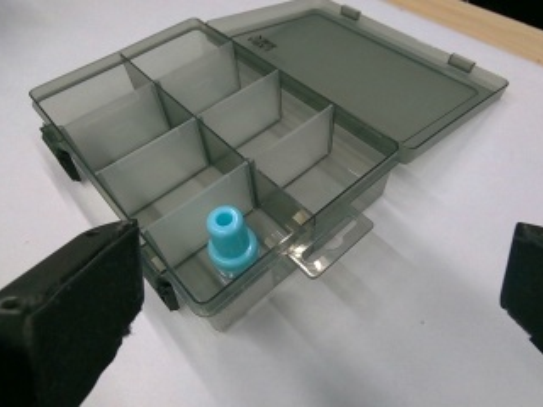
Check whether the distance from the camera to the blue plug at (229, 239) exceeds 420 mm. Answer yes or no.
no
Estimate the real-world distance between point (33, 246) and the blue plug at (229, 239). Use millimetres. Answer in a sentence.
The distance is about 130 mm.
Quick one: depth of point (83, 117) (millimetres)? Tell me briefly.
Close to 222 mm.
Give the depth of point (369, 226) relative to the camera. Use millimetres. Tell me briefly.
Around 173 mm.
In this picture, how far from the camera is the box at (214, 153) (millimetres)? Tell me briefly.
Close to 227 mm.
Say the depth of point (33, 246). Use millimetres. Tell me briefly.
Depth: 222 mm.
